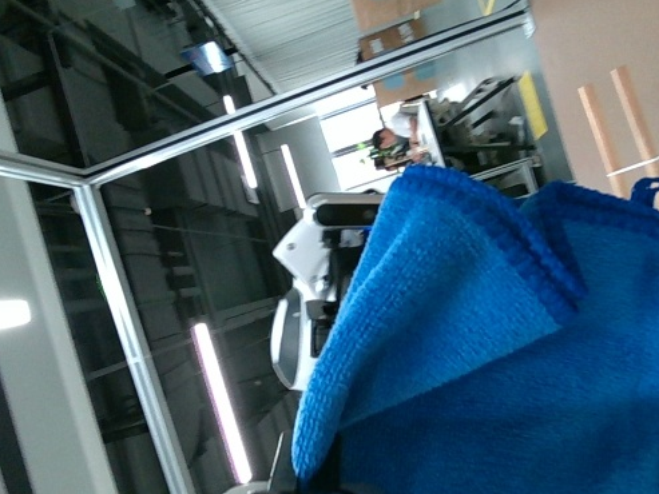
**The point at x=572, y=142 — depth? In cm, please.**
115.0 centimetres

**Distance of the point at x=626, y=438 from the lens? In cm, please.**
16.5 centimetres

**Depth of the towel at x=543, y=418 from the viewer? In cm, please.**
16.3 centimetres

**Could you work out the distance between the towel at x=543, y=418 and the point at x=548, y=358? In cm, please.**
2.0 centimetres

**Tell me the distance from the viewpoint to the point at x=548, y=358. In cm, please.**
16.3 centimetres

